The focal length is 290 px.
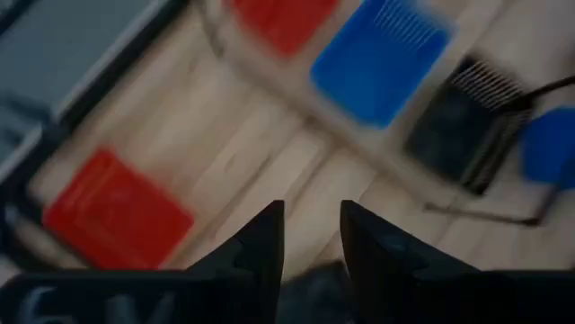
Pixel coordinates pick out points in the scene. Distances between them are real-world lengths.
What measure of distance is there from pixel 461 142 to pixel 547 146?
5.19 inches

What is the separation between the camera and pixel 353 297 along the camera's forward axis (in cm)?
37.1

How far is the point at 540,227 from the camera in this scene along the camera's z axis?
1.491 ft

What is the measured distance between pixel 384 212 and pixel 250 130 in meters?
0.233

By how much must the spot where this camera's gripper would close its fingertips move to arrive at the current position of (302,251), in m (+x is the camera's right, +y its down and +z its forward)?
(0.008, 0.105, 0.309)

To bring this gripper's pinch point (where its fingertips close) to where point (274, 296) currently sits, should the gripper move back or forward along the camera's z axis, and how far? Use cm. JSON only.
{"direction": "back", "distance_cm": 2.7}

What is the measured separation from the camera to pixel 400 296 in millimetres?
63

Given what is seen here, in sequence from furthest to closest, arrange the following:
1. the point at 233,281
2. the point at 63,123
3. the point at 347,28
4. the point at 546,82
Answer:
the point at 546,82 → the point at 63,123 → the point at 347,28 → the point at 233,281

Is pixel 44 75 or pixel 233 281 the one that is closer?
pixel 233 281

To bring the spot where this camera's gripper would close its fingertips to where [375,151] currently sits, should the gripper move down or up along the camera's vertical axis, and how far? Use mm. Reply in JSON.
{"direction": "up", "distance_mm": 37}

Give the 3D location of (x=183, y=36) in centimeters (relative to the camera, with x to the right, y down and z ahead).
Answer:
(-15.8, -19.1, 43.1)

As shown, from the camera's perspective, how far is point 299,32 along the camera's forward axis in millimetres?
398

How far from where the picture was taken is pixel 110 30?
0.416 m

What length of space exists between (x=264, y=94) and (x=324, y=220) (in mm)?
207

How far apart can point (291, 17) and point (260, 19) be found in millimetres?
44

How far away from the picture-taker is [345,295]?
0.374 meters

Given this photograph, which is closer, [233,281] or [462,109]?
[233,281]

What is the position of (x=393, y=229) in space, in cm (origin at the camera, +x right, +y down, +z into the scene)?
(2.9, 1.8, 8.0)

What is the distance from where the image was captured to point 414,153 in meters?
0.396

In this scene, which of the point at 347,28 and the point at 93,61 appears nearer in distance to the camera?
the point at 347,28

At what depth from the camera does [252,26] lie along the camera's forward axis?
0.393 meters

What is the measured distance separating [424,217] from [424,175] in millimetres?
81

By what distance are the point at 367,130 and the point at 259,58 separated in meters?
0.177

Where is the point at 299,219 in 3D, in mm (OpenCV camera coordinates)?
(15, 78, 422)

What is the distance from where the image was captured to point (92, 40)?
0.414m

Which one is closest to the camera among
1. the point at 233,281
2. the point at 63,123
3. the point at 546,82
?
the point at 233,281

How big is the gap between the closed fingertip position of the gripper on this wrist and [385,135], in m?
0.318
